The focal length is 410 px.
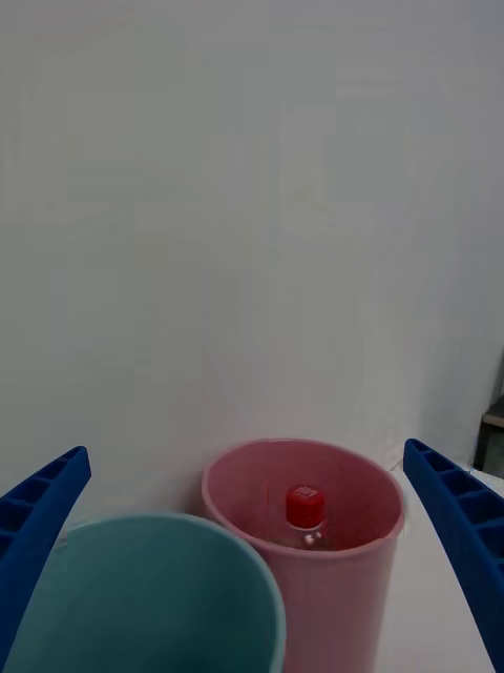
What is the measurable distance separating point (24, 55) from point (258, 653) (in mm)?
342

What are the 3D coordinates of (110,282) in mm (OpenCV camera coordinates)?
(-93, -37, 274)

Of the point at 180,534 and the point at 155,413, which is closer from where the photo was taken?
the point at 180,534

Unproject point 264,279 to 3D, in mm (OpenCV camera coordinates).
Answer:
(13, -56, 389)

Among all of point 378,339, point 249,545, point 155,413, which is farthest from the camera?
point 378,339

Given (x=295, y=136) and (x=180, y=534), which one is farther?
(x=295, y=136)

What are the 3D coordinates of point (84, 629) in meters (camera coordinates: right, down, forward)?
(-0.113, 0.197, 0.277)

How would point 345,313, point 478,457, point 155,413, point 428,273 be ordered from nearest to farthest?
point 155,413
point 345,313
point 428,273
point 478,457

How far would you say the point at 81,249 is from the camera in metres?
0.255

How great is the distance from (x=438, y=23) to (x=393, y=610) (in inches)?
29.16

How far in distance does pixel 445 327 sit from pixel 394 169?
15.96 inches

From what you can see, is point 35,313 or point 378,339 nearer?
point 35,313

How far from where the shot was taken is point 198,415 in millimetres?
358

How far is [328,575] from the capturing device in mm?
271

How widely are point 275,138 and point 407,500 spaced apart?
0.621 meters

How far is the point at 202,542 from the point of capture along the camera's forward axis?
0.932ft

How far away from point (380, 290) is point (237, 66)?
354mm

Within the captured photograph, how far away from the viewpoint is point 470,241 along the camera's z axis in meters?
0.843

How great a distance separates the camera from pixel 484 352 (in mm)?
1136

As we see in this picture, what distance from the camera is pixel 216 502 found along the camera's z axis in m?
0.360

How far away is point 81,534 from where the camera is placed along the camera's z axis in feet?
0.895

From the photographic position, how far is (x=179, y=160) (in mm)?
295

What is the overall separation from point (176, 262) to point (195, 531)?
19.4cm
